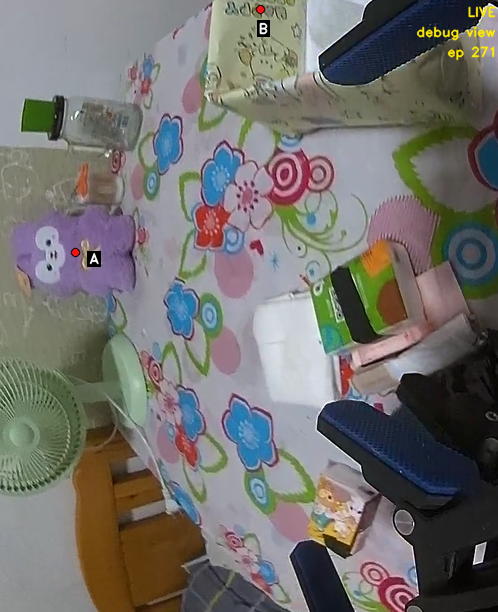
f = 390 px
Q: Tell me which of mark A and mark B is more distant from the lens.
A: Mark A.
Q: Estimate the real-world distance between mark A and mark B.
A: 0.446 m.
